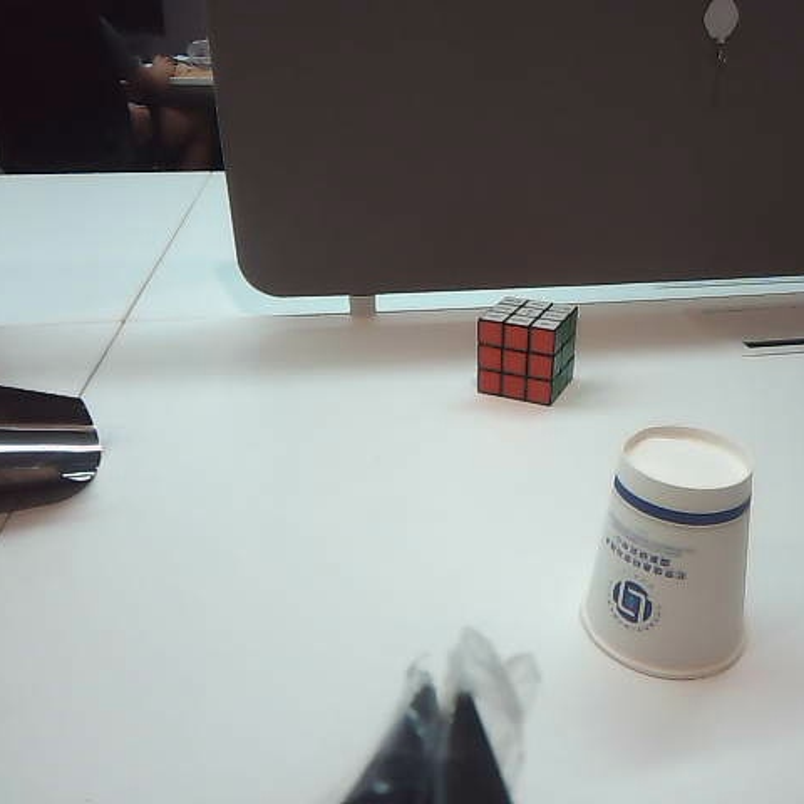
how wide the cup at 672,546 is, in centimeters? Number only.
5.9
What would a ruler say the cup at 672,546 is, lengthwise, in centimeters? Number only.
10.2
